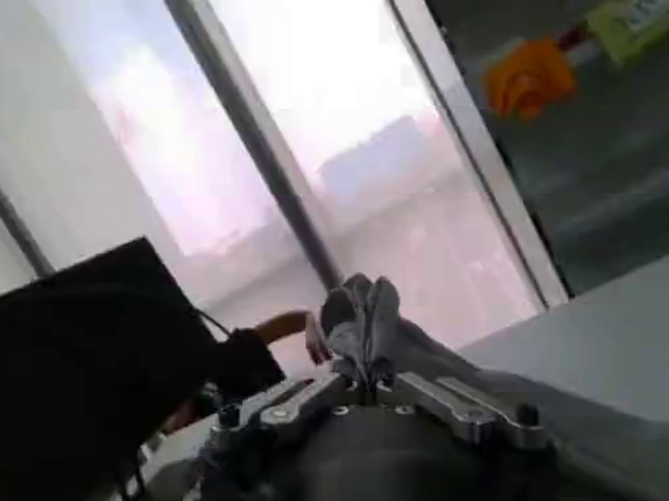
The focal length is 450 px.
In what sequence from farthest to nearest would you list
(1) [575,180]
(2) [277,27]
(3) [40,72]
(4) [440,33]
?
(3) [40,72] > (2) [277,27] > (1) [575,180] > (4) [440,33]

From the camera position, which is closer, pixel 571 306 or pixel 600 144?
pixel 571 306

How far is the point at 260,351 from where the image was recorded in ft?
5.715

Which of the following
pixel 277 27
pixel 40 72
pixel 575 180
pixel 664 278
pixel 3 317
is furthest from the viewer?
pixel 40 72

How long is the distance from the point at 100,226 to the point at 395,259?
1335 mm

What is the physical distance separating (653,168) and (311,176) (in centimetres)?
113.2

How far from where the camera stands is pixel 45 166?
2011mm

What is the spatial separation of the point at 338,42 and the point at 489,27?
53.9 cm

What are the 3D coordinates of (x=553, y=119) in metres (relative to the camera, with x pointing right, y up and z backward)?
(0.684, 0.409, -1.395)

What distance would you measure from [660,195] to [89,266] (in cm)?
121.8

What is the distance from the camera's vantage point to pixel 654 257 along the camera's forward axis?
4.559ft

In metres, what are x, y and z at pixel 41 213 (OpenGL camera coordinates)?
(-1.347, 0.172, -2.064)

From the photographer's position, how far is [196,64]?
1801 mm

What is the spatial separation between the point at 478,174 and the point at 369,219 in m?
0.470

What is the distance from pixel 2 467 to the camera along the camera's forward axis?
546 mm

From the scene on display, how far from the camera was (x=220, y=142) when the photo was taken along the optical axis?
186.0 cm

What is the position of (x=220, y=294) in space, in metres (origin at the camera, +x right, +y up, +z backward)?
(-0.510, -0.199, -2.011)

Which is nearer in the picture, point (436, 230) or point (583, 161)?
point (583, 161)

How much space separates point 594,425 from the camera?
390 millimetres

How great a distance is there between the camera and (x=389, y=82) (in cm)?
164.7

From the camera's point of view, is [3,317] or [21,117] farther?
[21,117]

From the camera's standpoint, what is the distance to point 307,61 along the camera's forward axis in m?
1.703

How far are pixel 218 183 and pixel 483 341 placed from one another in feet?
4.907
